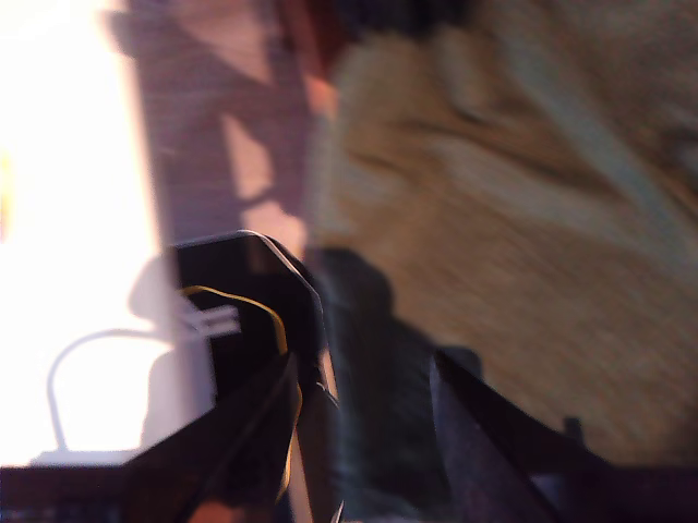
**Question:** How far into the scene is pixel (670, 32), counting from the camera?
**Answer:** Pixel (670, 32) lies at roughly 22.9 centimetres from the camera.

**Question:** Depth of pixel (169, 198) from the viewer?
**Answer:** The distance between the lens and pixel (169, 198) is 20.8 centimetres.

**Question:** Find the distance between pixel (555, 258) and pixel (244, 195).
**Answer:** The vector from pixel (555, 258) to pixel (244, 195) has a length of 13.1 centimetres.

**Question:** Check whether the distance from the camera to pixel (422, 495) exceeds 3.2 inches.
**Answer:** yes

